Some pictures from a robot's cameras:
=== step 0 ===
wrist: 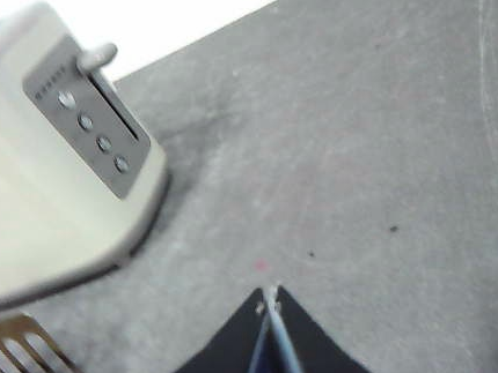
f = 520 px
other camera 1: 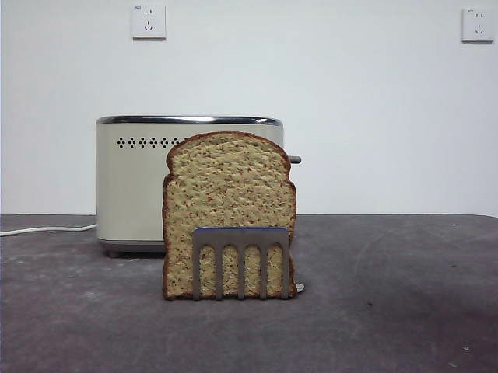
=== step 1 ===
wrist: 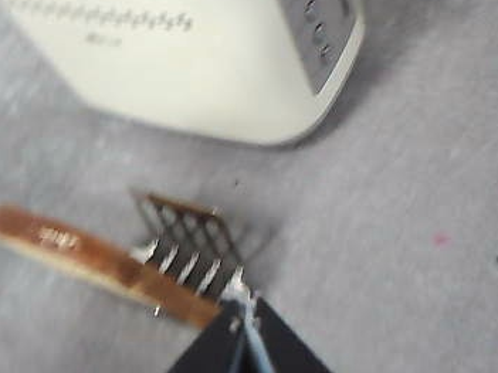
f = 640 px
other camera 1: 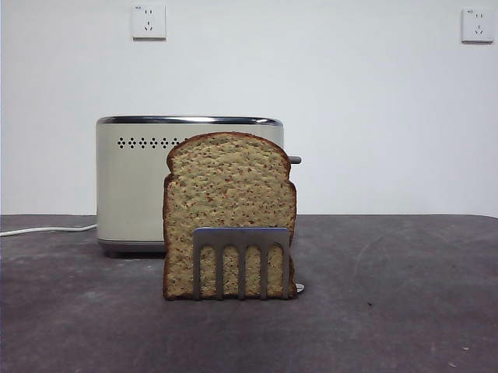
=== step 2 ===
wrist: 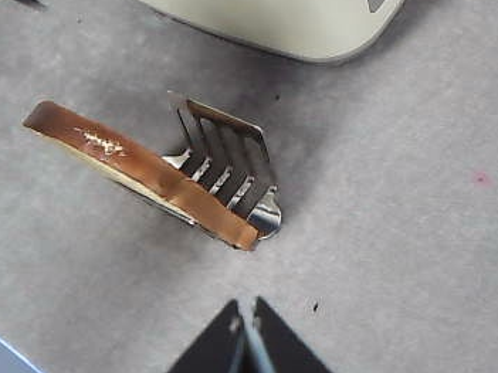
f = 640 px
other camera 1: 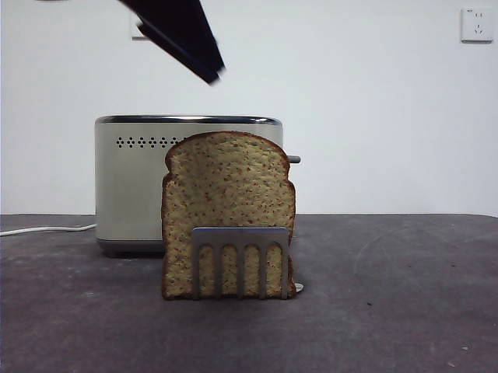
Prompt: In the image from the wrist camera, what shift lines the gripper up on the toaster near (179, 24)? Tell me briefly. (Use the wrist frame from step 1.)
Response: You'd go 4.0 cm to the left and 2.7 cm up.

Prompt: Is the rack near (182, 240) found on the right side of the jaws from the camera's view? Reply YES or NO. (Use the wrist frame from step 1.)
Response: NO

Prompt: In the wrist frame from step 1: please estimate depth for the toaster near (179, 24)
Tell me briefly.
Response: 38.1 cm or so.

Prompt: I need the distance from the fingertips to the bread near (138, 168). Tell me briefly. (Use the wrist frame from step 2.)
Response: My estimate: 20.9 cm.

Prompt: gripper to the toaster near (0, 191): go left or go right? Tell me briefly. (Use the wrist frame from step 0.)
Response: Looks like left.

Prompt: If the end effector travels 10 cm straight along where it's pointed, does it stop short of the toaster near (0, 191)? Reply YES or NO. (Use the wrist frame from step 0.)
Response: YES

